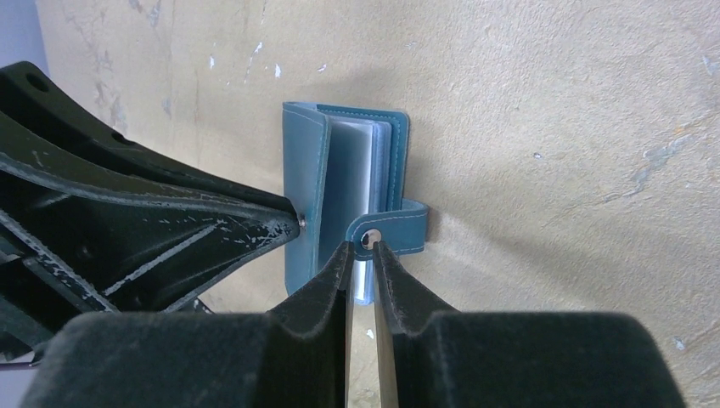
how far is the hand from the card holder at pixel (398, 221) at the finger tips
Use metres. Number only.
0.021
